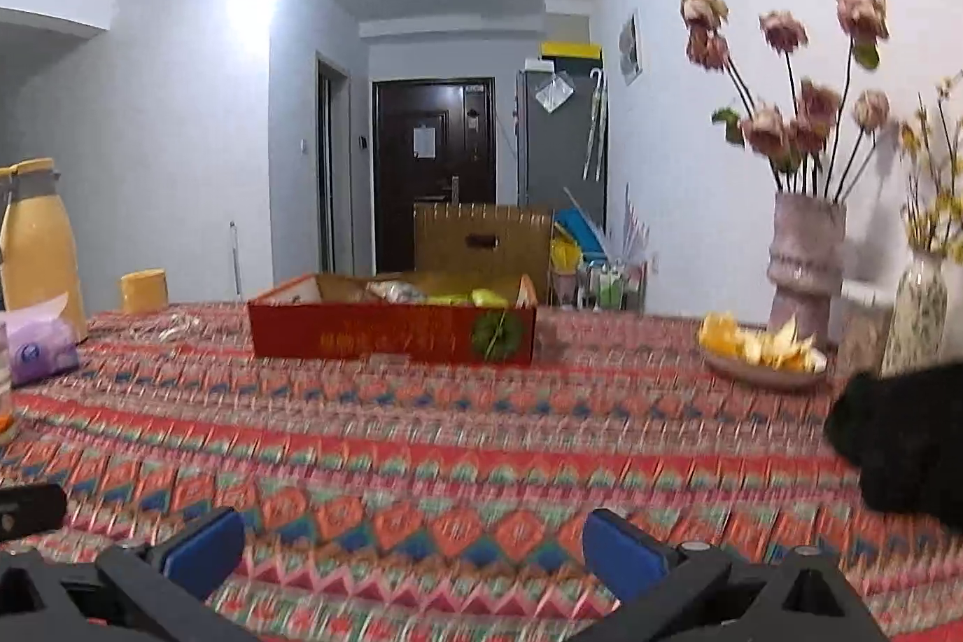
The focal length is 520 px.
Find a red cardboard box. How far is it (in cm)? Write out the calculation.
Location: (326, 316)
Endpoints: (248, 311), (535, 321)
Span in pixels = sqrt((535 - 248)**2 + (321 - 311)**2) = 287 px
True span ~ 32.7 cm
Distance from the camera = focal length * true span / span in pixels = 520 * 32.7 / 287 = 59.2 cm
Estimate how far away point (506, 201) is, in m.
4.69
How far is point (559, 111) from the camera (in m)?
2.81
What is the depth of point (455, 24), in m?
3.90
